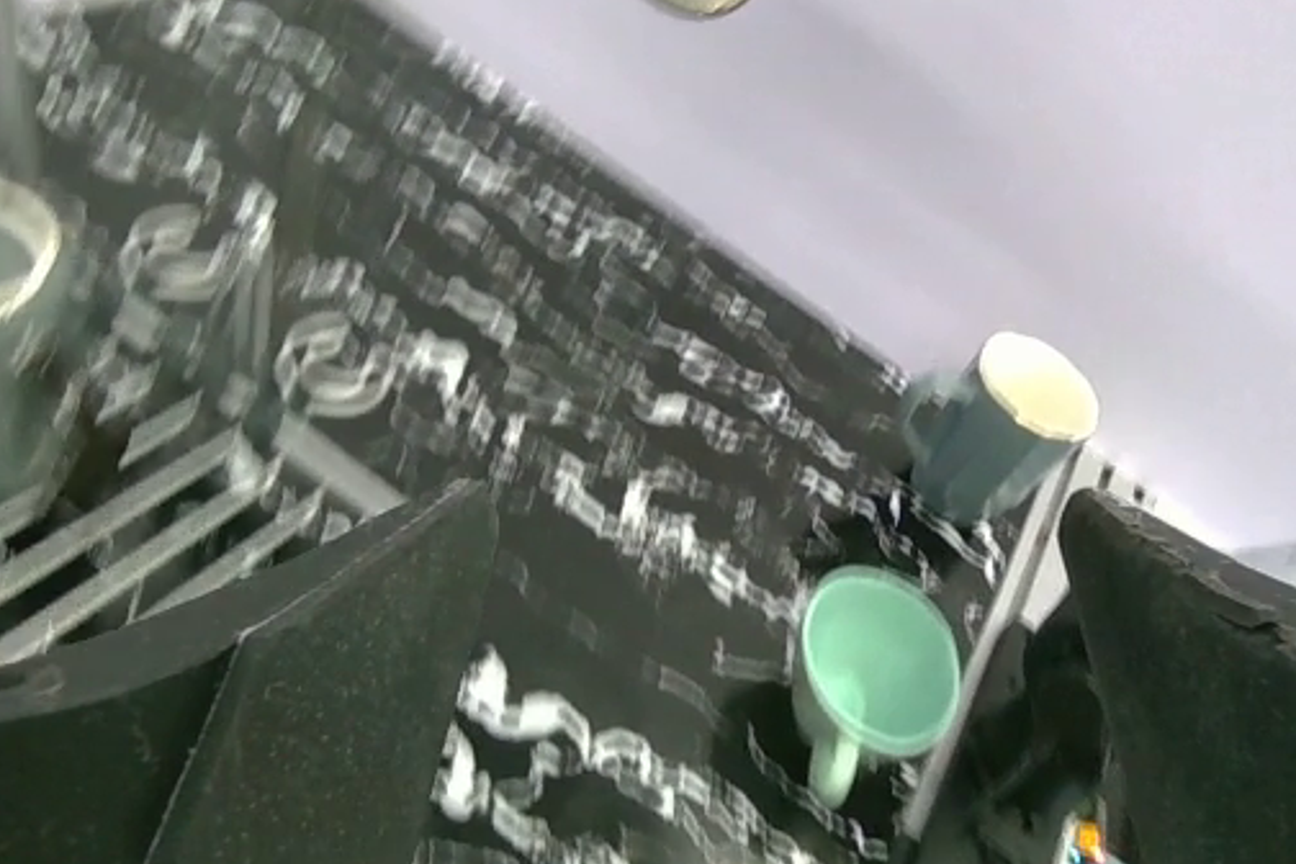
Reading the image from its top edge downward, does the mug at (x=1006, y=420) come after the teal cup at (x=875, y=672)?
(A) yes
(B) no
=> B
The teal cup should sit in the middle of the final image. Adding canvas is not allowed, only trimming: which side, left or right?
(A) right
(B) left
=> B
